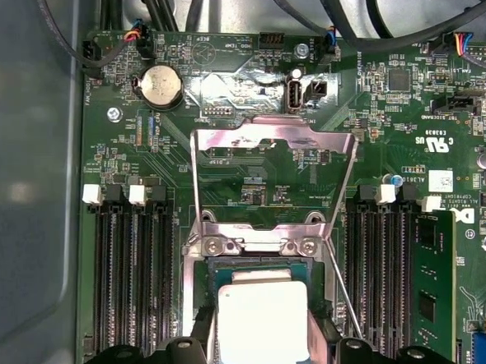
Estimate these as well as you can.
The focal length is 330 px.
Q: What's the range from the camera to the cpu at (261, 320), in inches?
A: around 5.9 in
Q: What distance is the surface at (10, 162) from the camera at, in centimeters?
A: around 11.4 cm
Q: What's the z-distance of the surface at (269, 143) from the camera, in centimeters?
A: around 16.7 cm
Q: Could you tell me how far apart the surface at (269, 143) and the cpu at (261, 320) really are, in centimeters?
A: around 8.5 cm
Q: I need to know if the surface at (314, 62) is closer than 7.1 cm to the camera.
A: nope
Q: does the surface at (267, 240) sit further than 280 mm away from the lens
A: nope
